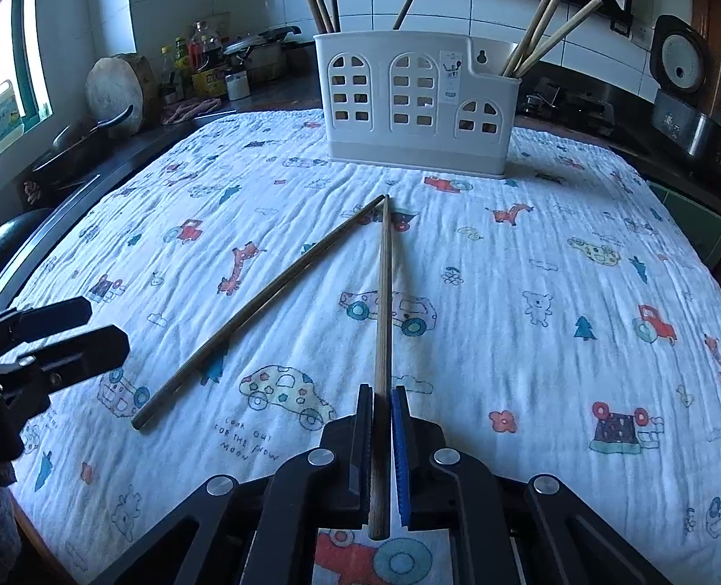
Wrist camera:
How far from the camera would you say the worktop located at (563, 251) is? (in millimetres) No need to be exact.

about 209 mm

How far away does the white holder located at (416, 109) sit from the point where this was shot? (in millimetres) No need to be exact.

about 266 mm

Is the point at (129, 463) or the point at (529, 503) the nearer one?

the point at (529, 503)

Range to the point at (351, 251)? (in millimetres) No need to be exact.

about 216 mm

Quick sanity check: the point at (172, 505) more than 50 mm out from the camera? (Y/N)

Y

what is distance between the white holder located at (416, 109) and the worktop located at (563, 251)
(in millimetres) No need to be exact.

about 182 mm

